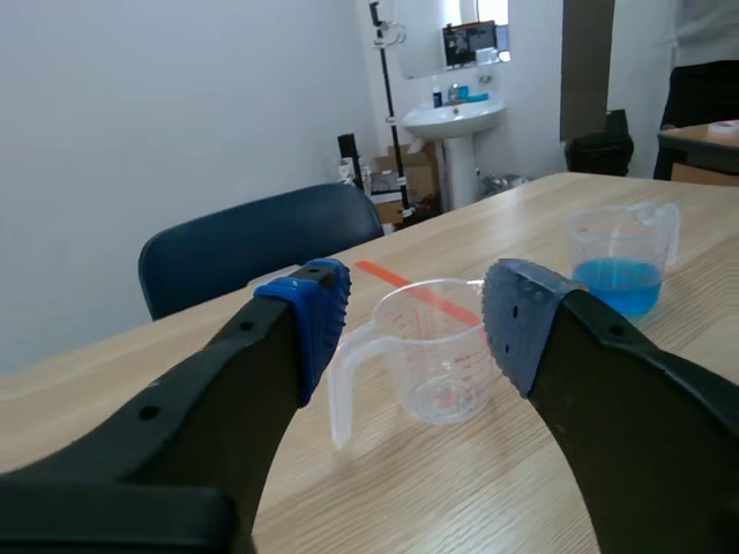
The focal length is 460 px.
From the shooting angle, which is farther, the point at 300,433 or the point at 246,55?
the point at 246,55

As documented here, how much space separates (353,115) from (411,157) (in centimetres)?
50.1

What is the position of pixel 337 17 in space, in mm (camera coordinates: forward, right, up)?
(2156, -171, 1281)

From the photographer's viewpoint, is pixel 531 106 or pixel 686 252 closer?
pixel 686 252

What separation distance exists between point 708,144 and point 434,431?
0.983m

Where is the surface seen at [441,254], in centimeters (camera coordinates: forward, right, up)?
(65.5, 9.8, 4.4)

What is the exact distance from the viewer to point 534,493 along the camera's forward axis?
0.281 metres

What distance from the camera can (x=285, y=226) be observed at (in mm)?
855

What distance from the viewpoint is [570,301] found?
11.0cm

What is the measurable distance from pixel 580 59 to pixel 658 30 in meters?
2.669

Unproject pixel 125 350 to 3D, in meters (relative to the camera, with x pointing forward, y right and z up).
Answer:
(0.550, -0.303, -0.080)

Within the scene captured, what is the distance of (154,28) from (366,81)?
1.190 m

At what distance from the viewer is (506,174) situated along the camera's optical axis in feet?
9.194

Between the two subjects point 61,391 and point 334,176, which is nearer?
point 61,391

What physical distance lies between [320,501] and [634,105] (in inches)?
114.25

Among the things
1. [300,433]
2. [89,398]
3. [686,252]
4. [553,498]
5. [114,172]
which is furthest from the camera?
[114,172]

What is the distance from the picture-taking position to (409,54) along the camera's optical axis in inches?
104.96

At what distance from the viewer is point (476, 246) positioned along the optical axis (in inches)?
26.03

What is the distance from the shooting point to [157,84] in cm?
150.2

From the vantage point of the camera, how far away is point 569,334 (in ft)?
0.352

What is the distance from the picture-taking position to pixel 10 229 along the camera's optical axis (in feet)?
3.703

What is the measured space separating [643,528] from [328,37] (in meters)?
2.376

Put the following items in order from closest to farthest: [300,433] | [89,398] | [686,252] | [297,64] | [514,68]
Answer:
[300,433], [89,398], [686,252], [297,64], [514,68]
